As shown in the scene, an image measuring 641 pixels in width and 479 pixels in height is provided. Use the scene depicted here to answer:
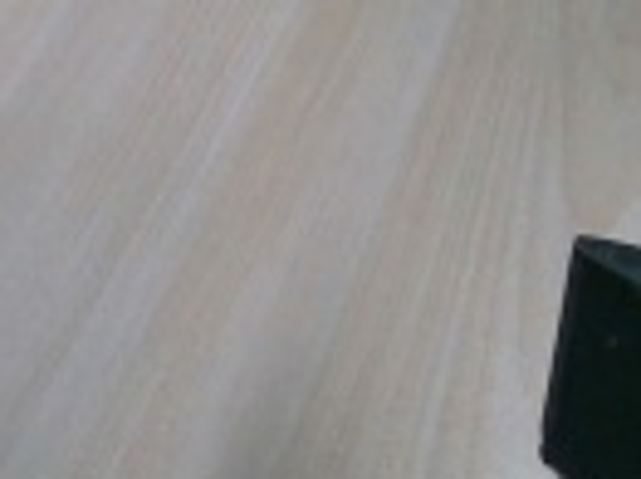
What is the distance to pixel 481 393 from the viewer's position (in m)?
0.195

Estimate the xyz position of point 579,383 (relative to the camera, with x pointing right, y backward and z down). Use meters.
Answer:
(0.023, -0.104, 0.013)

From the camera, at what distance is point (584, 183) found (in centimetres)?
22.3

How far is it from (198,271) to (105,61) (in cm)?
5.5

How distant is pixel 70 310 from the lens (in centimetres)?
19.0

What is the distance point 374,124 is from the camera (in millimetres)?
223

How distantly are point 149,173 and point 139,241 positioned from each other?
16 mm

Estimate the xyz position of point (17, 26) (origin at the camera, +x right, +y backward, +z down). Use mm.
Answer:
(-66, -225, -47)

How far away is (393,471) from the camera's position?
0.604 ft

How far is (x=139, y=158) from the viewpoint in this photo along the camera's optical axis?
0.210 meters

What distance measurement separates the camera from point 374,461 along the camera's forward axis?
0.605ft

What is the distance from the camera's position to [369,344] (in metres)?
0.196

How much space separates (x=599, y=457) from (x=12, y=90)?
0.500ft

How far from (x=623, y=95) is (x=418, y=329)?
0.242 feet

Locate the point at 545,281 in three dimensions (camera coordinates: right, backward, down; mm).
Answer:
(40, -209, 8)

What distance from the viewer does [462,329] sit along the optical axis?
201mm
